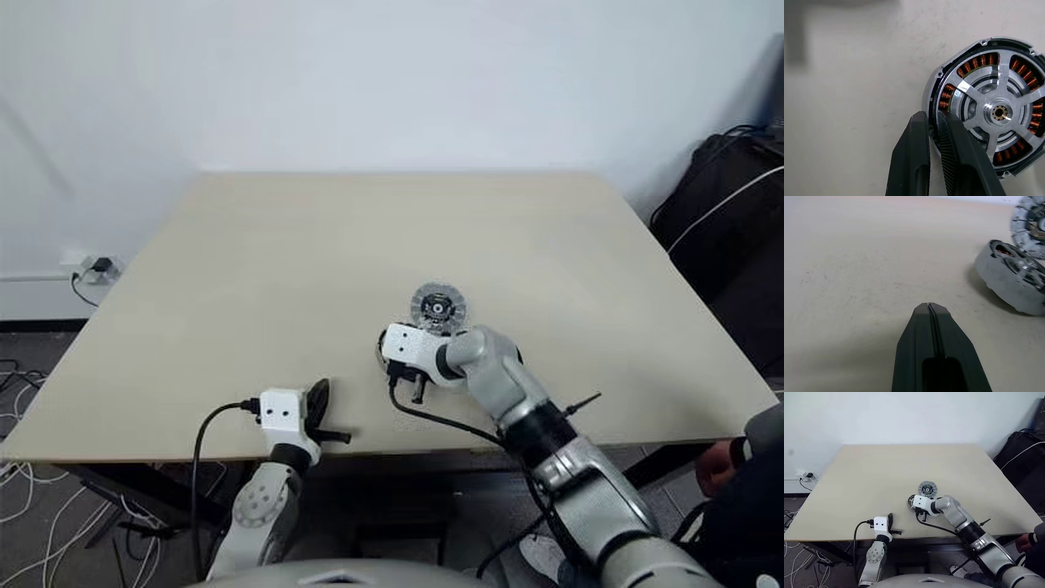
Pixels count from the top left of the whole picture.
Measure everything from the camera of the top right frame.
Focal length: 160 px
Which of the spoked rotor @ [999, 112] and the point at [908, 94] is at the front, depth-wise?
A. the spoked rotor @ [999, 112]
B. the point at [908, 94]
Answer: A
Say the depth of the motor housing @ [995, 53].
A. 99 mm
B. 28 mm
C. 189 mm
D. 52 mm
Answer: A
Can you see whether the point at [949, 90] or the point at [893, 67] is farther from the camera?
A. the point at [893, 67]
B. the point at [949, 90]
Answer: A
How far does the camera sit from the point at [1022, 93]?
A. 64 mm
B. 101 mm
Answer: B
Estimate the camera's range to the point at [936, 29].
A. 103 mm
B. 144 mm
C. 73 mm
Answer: B
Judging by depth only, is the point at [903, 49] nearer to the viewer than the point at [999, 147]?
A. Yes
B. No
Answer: B
